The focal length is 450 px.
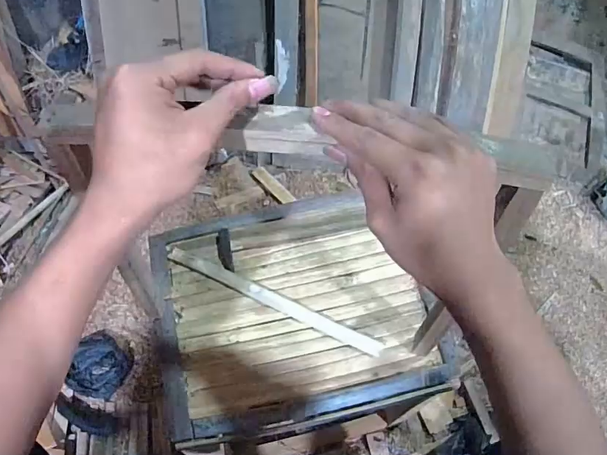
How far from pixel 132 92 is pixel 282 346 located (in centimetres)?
44.7

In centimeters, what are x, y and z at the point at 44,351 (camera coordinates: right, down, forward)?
(-15.4, 7.4, 23.3)

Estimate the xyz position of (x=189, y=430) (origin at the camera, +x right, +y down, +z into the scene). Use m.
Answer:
(-0.140, 0.259, 0.522)

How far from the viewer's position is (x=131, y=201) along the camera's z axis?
0.24 m

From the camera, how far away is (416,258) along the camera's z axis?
0.27 meters

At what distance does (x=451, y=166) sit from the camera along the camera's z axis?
248 mm

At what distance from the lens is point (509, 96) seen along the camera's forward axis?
113.1 centimetres

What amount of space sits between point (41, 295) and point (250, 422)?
1.269 feet

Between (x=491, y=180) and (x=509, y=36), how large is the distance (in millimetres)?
986

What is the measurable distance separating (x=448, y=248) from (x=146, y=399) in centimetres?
82.5

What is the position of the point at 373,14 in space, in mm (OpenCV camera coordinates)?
(197, -540, 1059)

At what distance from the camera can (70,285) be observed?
0.23 m

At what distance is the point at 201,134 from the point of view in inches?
10.00

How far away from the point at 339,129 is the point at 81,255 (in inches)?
6.84

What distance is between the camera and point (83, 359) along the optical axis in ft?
2.93

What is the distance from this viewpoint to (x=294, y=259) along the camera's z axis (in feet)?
2.23

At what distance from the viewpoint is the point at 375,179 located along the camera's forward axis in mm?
283
